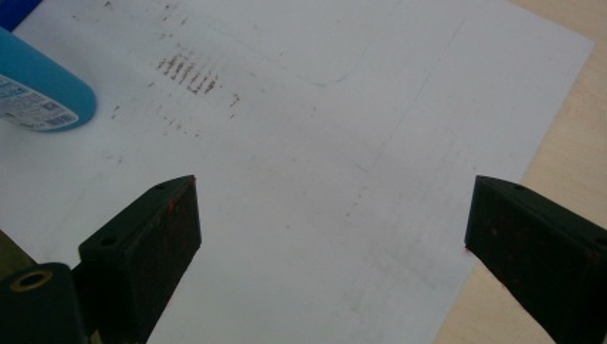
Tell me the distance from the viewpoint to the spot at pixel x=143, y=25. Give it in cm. 40 centimetres
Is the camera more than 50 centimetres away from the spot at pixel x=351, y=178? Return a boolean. False
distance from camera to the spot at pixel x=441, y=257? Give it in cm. 30 centimetres
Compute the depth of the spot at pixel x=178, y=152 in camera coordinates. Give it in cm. 35 centimetres
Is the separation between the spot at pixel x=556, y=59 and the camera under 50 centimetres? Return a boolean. True
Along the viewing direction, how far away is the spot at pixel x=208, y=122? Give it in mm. 357 millimetres
